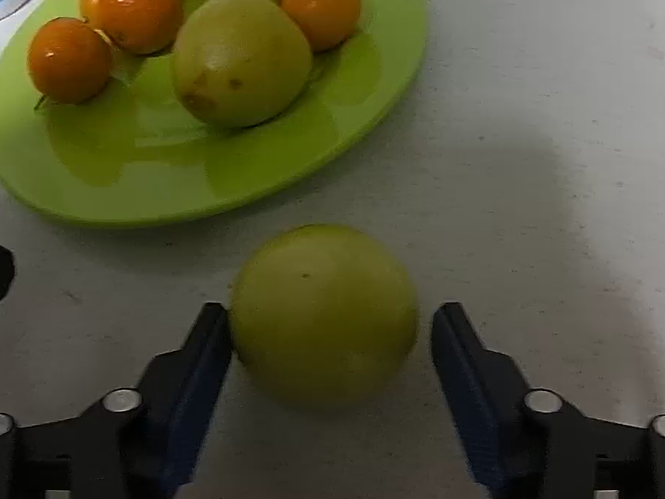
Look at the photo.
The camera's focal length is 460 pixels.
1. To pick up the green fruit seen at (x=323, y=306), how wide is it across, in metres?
0.046
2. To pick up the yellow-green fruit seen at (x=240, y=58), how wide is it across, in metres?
0.046
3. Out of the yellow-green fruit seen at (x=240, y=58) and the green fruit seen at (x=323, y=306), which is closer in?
green fruit
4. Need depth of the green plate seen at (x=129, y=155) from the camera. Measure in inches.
6.6
